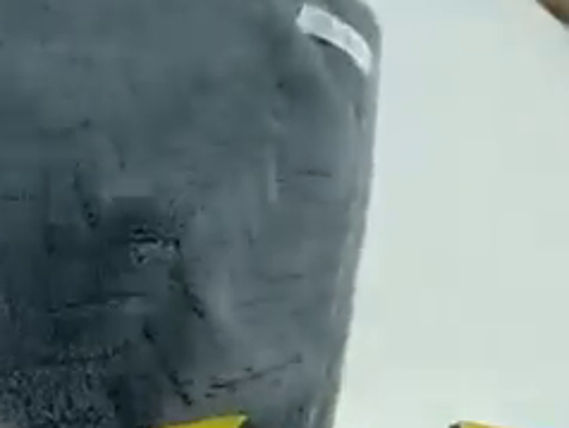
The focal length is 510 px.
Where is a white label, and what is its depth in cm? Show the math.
Location: (314, 22)
Edge pixels: (299, 9), (372, 60)
Size in pixels = sqrt((372 - 299)^2 + (60 - 9)^2) = 89 px
Actual size ≈ 5.4 cm
Distance = focal length * actual size / size in pixels = 510 * 5.4 / 89 = 30.9 cm
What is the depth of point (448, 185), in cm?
26.6
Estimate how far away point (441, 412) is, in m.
0.17
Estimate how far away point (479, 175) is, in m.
0.29
